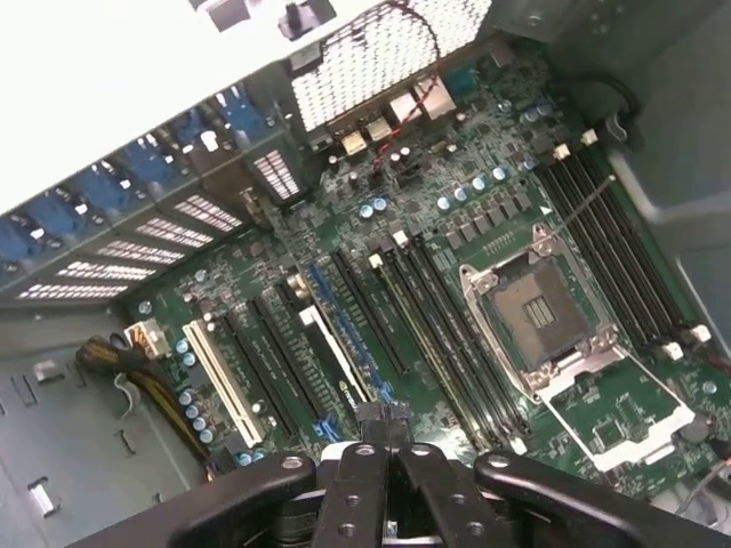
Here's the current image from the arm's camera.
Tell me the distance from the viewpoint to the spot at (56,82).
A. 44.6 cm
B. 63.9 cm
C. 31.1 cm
C
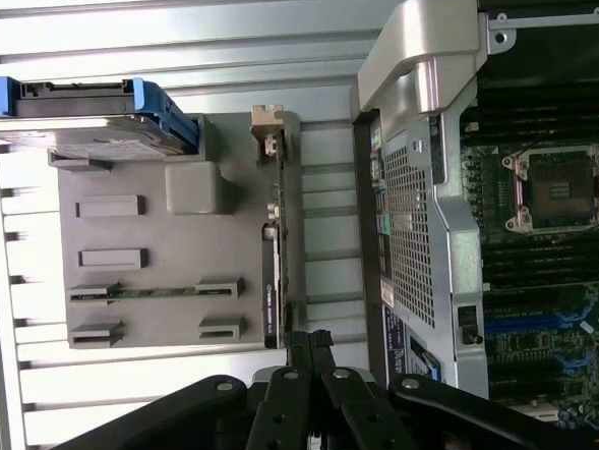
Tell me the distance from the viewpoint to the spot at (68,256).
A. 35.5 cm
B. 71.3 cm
A
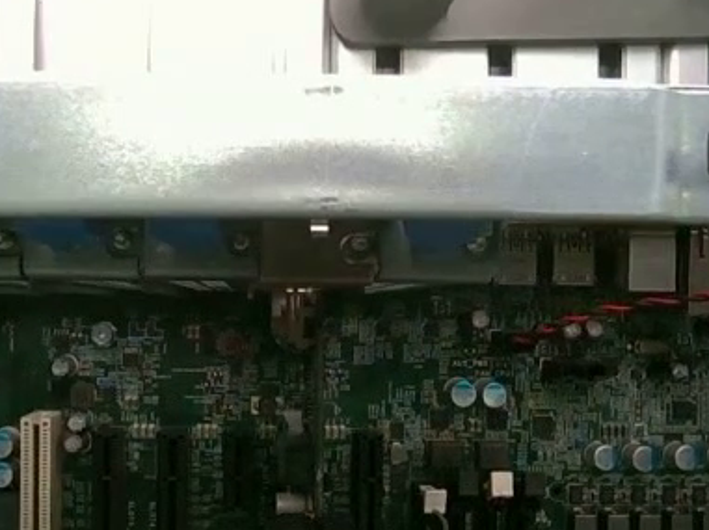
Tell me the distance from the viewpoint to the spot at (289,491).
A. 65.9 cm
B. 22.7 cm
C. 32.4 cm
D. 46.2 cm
B
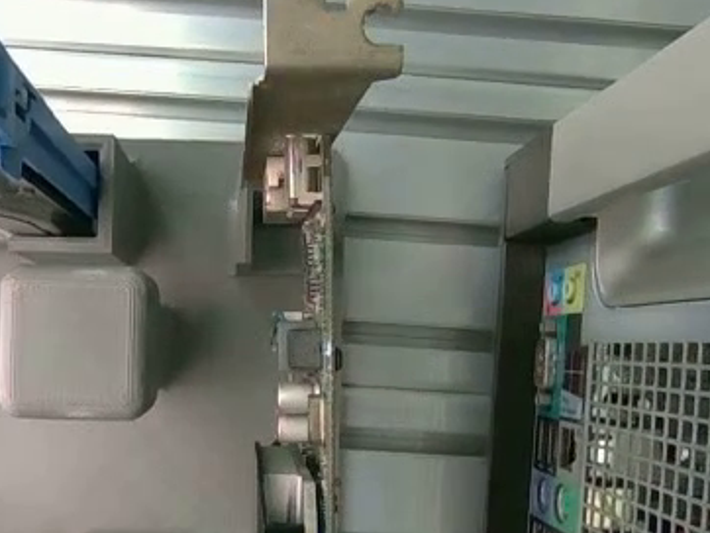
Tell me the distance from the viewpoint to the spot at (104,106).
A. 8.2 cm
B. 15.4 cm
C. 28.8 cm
C
